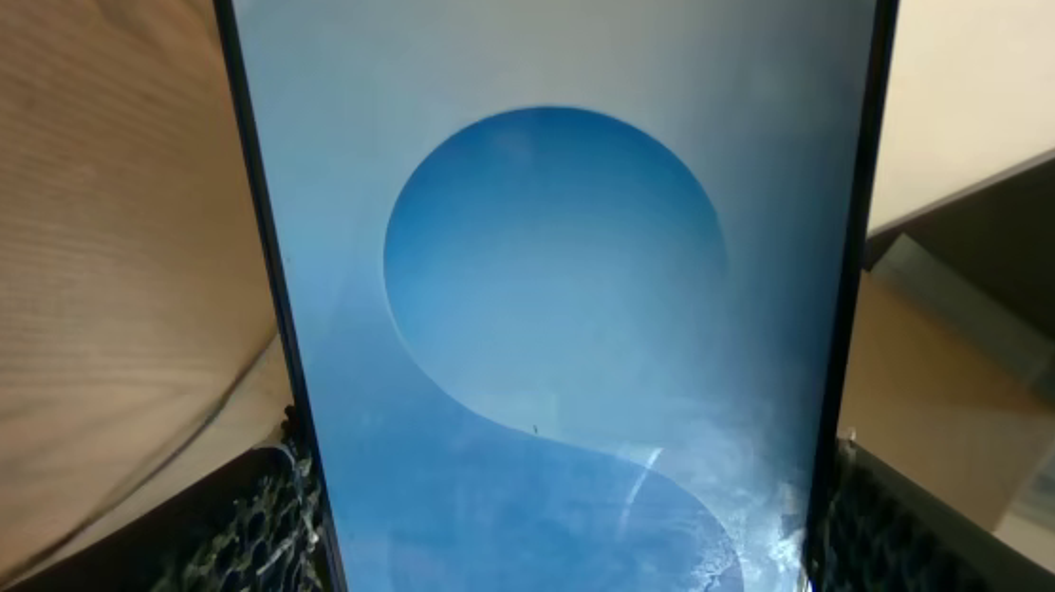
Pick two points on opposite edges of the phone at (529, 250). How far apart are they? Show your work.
Physical span ≈ 7.7 cm
Edge pixels: (266, 250), (858, 250)
Span in pixels = 858 − 266 = 592 px
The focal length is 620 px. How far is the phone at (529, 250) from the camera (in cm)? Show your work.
Depth = focal length × physical span ÷ span in pixels = 620 × 7.7 ÷ 592 = 8.1 cm
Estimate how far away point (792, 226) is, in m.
0.08
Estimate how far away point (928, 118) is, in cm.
54.4
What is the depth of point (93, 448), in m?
0.36
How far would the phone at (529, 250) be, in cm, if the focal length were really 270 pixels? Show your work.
Depth = focal length × physical span ÷ span in pixels = 270 × 7.7 ÷ 592 = 3.5 cm
